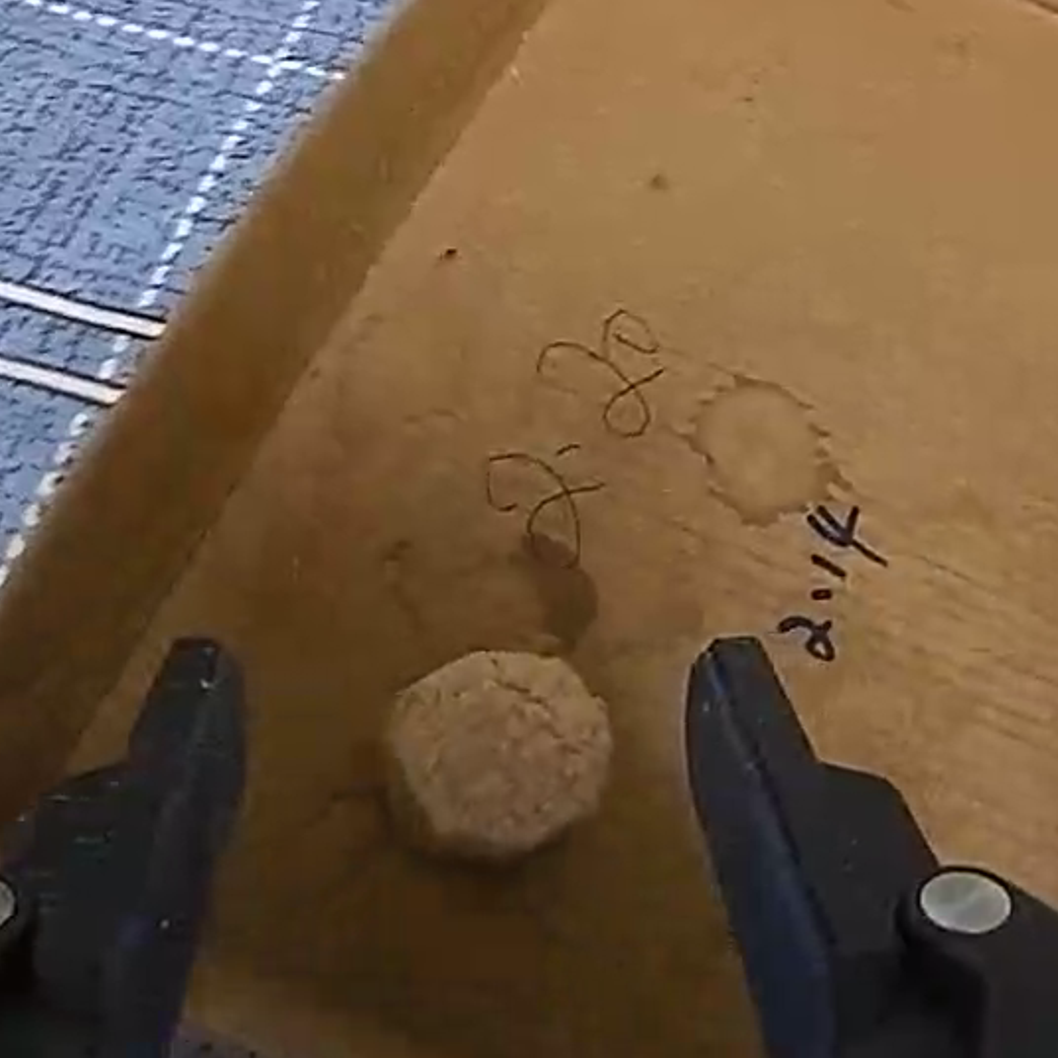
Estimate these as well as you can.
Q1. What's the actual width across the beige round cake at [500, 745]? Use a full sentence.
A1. Width-wise, the beige round cake at [500, 745] comes in at 2.8 cm.

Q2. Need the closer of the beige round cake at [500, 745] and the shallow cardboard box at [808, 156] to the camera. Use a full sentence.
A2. Between the beige round cake at [500, 745] and the shallow cardboard box at [808, 156], the one more in the foreground is the beige round cake.

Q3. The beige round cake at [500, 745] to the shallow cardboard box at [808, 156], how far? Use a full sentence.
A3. The straight-line distance between the beige round cake at [500, 745] and the shallow cardboard box at [808, 156] is 14.6 cm.

